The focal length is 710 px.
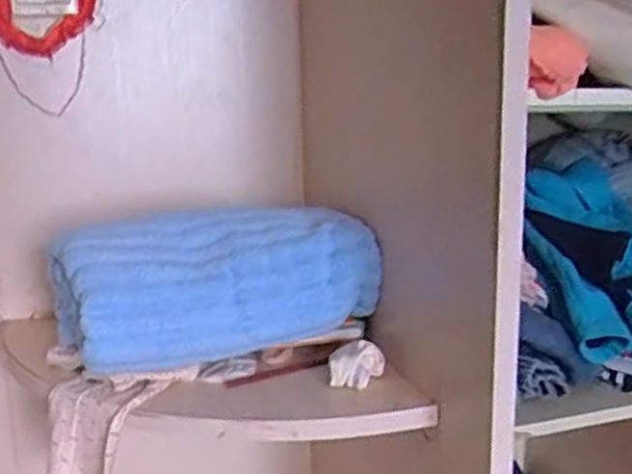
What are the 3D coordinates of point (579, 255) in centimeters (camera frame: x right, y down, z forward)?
(35.9, 2.6, 96.6)

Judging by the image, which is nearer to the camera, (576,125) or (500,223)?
(500,223)

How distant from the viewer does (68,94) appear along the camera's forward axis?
1010 millimetres

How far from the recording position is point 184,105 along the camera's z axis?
3.468ft

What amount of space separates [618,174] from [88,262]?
0.994 meters

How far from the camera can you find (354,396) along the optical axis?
0.810m

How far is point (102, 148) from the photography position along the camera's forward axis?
103.9cm

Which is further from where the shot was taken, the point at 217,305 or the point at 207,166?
the point at 207,166

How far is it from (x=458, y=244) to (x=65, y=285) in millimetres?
460

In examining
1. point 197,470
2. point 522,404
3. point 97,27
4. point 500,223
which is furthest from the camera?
point 197,470

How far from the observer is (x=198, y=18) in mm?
1023

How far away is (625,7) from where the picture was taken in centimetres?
88.0

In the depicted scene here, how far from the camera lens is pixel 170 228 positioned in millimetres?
885

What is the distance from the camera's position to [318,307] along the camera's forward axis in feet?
2.788

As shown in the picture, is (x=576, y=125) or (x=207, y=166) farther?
(x=576, y=125)

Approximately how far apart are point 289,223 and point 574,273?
38.1cm

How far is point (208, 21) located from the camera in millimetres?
1028

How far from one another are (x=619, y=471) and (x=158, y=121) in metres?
1.021

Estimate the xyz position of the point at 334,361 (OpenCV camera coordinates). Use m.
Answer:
(0.022, 0.144, 0.816)

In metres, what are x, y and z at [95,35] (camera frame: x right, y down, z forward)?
(-0.310, -0.284, 0.999)

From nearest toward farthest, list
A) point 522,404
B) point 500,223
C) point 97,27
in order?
1. point 500,223
2. point 522,404
3. point 97,27

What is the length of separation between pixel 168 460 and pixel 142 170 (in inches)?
20.24

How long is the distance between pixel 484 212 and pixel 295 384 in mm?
294
